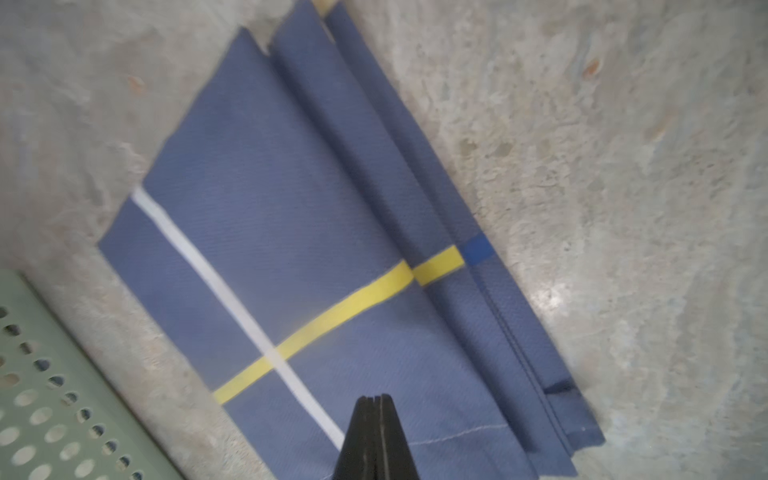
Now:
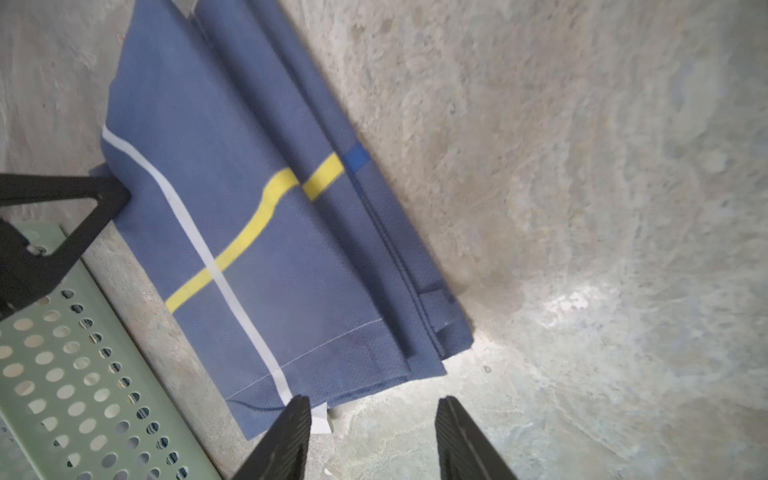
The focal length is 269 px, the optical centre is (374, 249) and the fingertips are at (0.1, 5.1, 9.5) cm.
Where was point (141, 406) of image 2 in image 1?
[133, 470]
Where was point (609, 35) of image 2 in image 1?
[749, 213]
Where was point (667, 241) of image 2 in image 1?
[760, 397]
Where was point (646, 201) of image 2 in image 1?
[749, 361]
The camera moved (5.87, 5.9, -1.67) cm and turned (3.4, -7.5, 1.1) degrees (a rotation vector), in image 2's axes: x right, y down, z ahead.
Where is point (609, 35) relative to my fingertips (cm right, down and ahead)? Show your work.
Match in image 1: (749, 213)
Lens distortion: small
Corrected for the turn = (749, 213) rotated by (-3.4, 7.5, -1.1) degrees = (872, 214)
Parallax in x = 872 − 609 = 263 px
Pixels from centre = 872 − 374 = 498 px
Depth = (focal length × move right − pixels from centre × move ahead) ÷ parallax = (269 × 5.87 − 498 × (-1.67)) ÷ 263 = (1579.03 − (-831.66)) ÷ 263 = 2410.69 ÷ 263 = 9.2 cm
Right of the camera ≈ 8.0 cm
Down from the camera ≈ -6.8 cm
From the fingertips = (right, down, depth) − fingertips = (8.0, -6.8, 9.2) − (0.1, 5.1, 9.5) = (7.9, -11.9, -0.3) cm
Between the fingers? no
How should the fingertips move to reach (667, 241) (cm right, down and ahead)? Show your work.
Match in image 1: (760, 397)
Lens distortion: small
Corrected for the turn = (760, 397) rotated by (-3.4, 7.5, -1.1) degrees = (920, 449)
Parallax in x = 920 − 667 = 253 px
Pixels from centre = 920 − 374 = 546 px
Depth = (focal length × move right − pixels from centre × move ahead) ÷ parallax = (269 × 5.87 − 546 × (-1.67)) ÷ 253 = (1579.03 − (-911.82)) ÷ 253 = 2490.85 ÷ 253 = 9.8 cm
Right of the camera = (x − centre x) × depth ÷ focal length = (667 − 374) × 9.8 ÷ 269 = 10.7 cm
Down from the camera = (y − centre y) × depth ÷ focal length = (241 − 249) × 9.8 ÷ 269 = -0.3 cm
From the fingertips = (right, down, depth) − fingertips = (10.7, -0.3, 9.8) − (0.1, 5.1, 9.5) = (10.6, -5.4, 0.3) cm
Between the fingers? no
